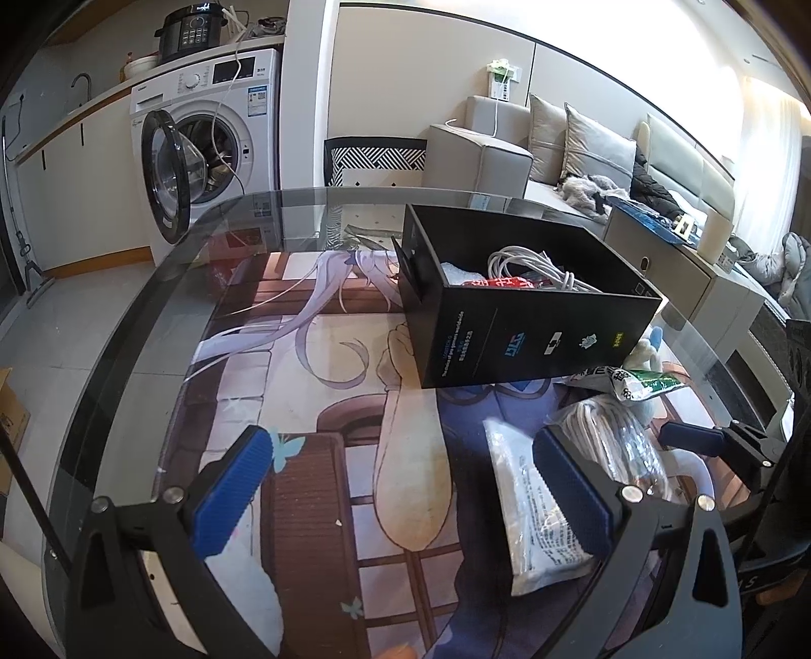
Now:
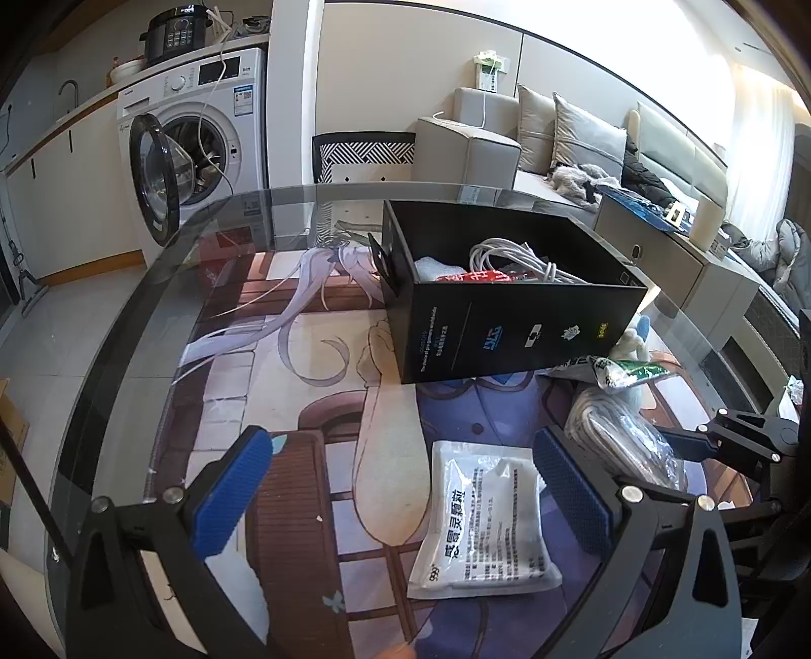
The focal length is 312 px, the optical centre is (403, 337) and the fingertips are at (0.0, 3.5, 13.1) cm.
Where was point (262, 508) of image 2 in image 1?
[279, 512]
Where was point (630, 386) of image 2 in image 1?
[647, 398]
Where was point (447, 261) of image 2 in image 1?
[466, 268]
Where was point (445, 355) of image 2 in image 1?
[468, 360]
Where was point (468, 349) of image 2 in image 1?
[489, 355]
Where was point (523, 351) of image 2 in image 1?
[541, 358]
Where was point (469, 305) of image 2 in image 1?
[495, 311]
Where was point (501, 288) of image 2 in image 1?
[525, 294]
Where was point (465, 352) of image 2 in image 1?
[487, 357]
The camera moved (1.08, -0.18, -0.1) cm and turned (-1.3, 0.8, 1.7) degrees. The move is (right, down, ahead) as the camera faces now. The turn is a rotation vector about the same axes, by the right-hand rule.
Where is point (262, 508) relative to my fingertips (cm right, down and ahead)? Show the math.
In image 1: (279, 512)
Lens distortion: too large to triangulate
Depth by eye ~ 12.5 cm
Right of the camera ~ -6.9 cm
Down from the camera ~ 8.4 cm
Offset = (right, down, depth) - fingertips = (-6.9, 8.4, 12.5) - (0.0, 3.5, 13.1) = (-6.9, 4.9, -0.6) cm
Between the fingers? no
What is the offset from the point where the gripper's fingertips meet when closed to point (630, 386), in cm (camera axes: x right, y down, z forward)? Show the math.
In image 1: (647, 398)
Lens distortion: too large to triangulate
Depth by eye ~ 14.0 cm
Right of the camera ~ 12.8 cm
Down from the camera ~ 2.8 cm
Offset = (right, down, depth) - fingertips = (12.8, 2.8, 14.0) - (0.0, 3.5, 13.1) = (12.8, -0.7, 0.9) cm
Between the fingers? no
